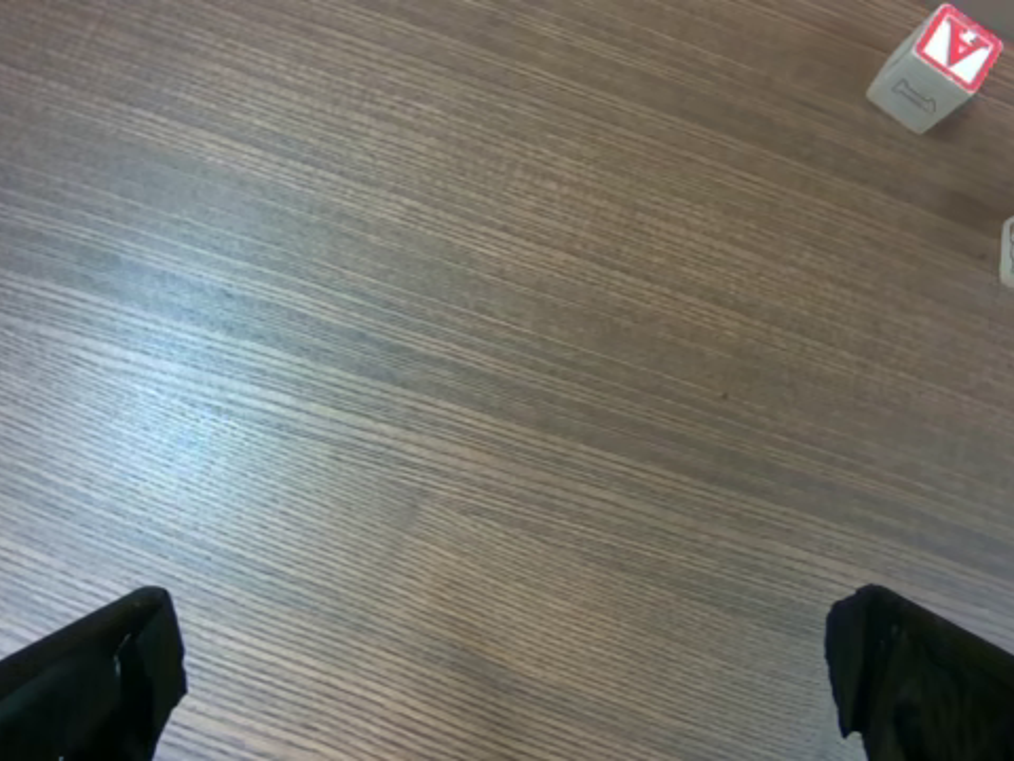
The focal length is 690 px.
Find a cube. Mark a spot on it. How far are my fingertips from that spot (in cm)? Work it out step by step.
Where the fingertips would meet: at (512, 625), depth: about 9.5 cm
Cube: at (930, 77), depth: about 26.7 cm
Forward = object depth - fingertip depth = 26.7 - 9.5 = 17.2 cm
Right of the fingertips: about 16.3 cm
Down from the fingertips: about -15.4 cm
Distance = sqrt(forward^2 + right^2 + down^2) = sqrt(17.2^2 + 16.3^2 + (-15.4)^2) = 28.3 cm
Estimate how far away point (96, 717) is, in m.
0.08
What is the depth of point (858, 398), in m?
0.26
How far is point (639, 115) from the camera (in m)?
0.28
